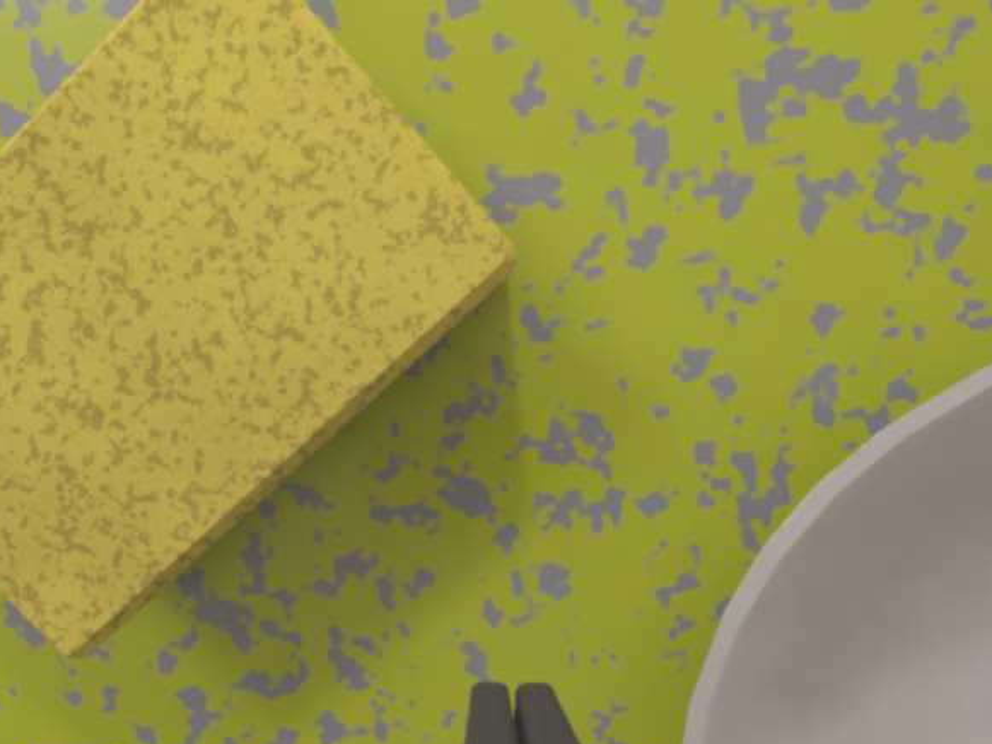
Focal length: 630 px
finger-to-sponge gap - 8.4cm
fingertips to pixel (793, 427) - 8.7cm
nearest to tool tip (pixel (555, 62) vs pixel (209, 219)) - pixel (209, 219)
